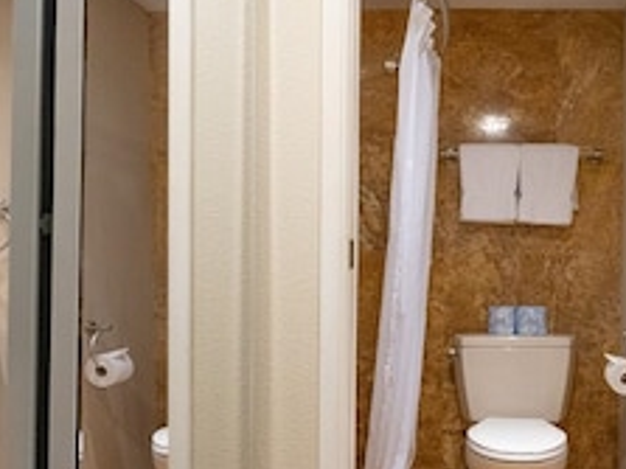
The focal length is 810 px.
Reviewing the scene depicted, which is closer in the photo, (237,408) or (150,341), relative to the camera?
(150,341)

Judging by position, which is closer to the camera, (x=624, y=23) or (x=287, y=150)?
(x=287, y=150)

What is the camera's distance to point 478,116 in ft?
11.8

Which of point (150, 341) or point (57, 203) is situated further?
point (150, 341)

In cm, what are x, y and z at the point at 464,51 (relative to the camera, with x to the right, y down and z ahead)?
(70, -83, 361)

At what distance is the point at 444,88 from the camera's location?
11.9 feet

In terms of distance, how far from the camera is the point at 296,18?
1.72 m

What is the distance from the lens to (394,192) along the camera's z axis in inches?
113

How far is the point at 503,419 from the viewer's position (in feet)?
9.91

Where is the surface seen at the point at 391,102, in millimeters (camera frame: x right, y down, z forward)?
(379, -600, 3699)

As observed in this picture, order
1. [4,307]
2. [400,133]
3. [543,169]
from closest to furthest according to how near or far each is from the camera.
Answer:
[4,307], [400,133], [543,169]

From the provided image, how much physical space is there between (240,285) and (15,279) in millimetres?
782

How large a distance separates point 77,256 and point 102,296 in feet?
0.46

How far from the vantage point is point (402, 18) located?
3.68 metres

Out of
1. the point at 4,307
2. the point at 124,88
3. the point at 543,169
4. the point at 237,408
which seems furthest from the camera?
the point at 543,169

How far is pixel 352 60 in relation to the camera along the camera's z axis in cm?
173

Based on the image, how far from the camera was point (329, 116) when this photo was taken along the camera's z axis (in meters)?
1.69

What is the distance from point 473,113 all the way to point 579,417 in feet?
4.75

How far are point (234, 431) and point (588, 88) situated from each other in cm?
250

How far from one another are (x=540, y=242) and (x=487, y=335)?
1.74ft

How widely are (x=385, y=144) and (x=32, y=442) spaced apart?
2840 millimetres

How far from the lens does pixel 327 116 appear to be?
1.69m

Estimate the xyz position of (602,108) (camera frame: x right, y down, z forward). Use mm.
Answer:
(1297, -571, 3443)
